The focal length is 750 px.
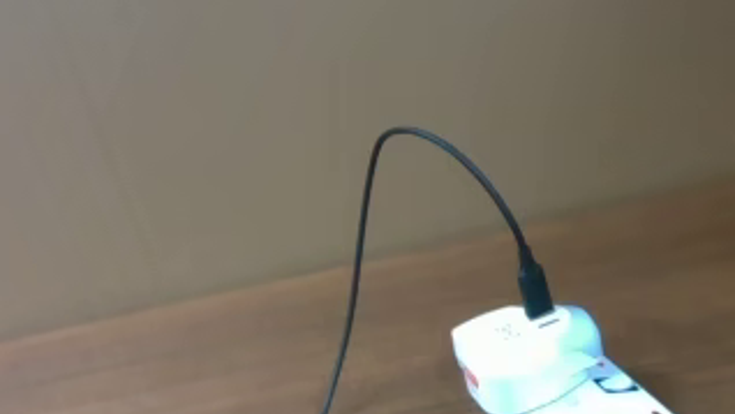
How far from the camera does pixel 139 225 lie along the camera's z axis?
0.642 metres

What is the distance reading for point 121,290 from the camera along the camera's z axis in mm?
664

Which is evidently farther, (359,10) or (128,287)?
(128,287)

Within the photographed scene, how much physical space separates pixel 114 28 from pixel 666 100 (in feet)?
1.424

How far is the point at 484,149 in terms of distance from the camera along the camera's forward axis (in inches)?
24.20

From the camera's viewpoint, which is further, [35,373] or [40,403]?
[35,373]

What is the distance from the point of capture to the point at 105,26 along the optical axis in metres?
0.587

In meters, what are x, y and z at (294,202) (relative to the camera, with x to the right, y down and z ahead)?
(-0.059, -0.003, 0.634)

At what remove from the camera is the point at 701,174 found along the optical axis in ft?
2.033

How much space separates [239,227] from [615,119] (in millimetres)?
325

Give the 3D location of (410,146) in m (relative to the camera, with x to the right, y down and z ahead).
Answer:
(0.036, -0.048, 0.615)

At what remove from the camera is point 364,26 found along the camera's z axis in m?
0.582

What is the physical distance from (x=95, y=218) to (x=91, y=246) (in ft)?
0.084

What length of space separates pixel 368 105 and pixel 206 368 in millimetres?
236

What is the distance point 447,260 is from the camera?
0.603 meters

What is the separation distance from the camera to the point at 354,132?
612 millimetres

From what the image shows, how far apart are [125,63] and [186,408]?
0.267 meters

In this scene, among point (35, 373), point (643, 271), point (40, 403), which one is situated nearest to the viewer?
point (643, 271)

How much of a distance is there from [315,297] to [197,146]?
0.500 feet

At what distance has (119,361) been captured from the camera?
1.915 feet

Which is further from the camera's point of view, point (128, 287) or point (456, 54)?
point (128, 287)

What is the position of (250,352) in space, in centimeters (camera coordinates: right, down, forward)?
(-8.2, 10.4, 54.2)

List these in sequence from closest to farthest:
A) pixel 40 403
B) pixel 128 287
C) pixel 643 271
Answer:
pixel 643 271 < pixel 40 403 < pixel 128 287
